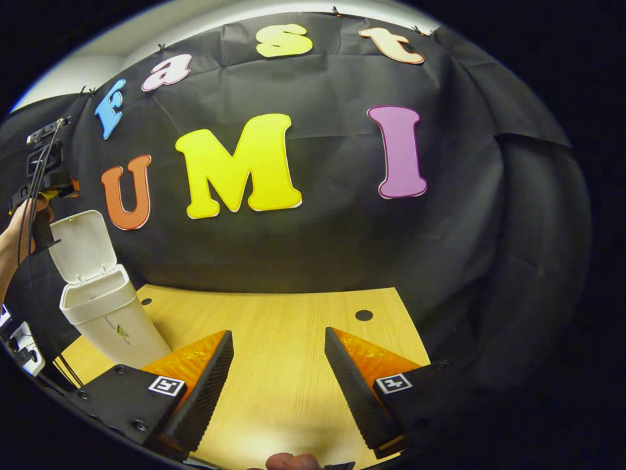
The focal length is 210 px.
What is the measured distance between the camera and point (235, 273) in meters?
0.650

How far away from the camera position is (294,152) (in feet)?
1.664

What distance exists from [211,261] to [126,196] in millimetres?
460

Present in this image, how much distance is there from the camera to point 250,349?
45.1cm

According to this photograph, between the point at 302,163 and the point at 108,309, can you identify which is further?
the point at 302,163

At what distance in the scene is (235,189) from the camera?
0.538 m

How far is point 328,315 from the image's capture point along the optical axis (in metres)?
0.591

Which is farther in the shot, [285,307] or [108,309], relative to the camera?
[285,307]

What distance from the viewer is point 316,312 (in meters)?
0.609

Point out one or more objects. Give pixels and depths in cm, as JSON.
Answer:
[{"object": "bare wooden table", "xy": [278, 314], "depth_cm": 60.2}, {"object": "bin", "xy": [111, 320], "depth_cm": 24.3}]

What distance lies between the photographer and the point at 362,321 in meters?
0.554

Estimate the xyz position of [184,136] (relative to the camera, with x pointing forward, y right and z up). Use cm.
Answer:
(48.5, -37.6, 35.3)

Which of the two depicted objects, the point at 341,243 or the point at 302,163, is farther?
the point at 341,243

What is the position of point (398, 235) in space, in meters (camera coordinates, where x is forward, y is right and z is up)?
(0.587, 0.256, 0.000)

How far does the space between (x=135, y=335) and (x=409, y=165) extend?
0.847m

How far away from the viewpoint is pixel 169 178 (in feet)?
1.716

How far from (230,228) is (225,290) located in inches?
11.44

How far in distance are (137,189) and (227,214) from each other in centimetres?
38.4
